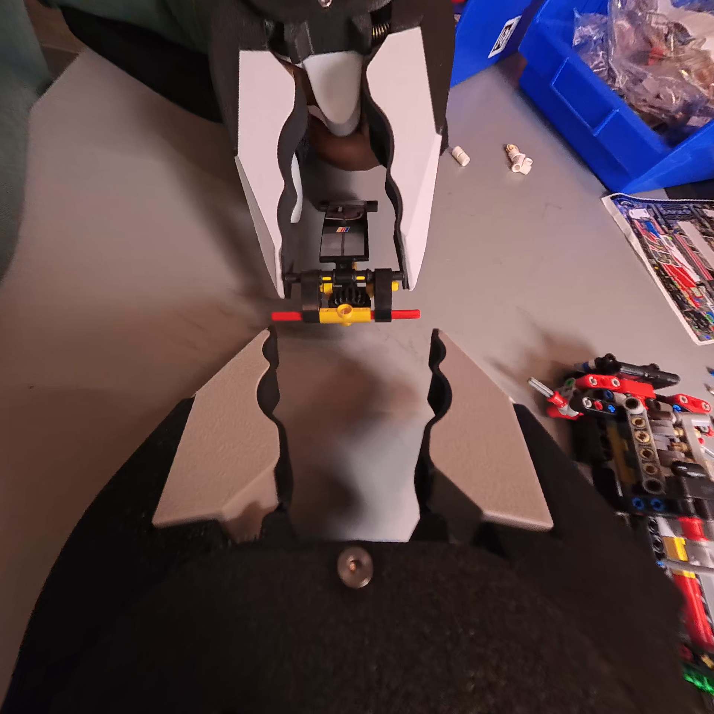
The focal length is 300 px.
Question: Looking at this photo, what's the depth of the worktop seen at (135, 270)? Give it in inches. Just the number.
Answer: 6.6

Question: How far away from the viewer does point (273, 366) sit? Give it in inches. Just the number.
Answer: 4.1

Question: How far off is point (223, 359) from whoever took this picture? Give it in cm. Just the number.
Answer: 15.9

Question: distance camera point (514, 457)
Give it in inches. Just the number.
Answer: 2.9

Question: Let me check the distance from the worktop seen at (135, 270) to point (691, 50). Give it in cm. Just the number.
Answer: 51.8

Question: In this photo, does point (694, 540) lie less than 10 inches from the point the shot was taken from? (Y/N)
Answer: Y

